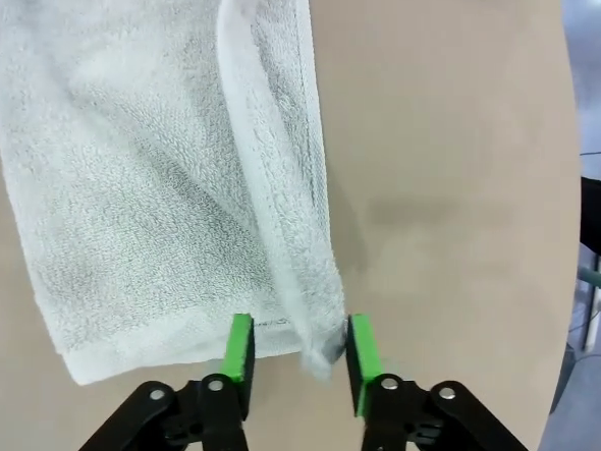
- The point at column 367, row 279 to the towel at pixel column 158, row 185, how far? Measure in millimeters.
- 114 mm
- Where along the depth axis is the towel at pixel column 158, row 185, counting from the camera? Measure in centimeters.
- Around 16.6 cm.
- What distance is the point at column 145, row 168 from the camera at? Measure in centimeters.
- Looks like 16.4 cm.
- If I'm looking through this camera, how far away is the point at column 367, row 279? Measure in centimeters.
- 18.7 cm, roughly.
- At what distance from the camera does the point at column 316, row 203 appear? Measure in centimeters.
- 17.7 cm from the camera.
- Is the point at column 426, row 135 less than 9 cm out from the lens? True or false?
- false
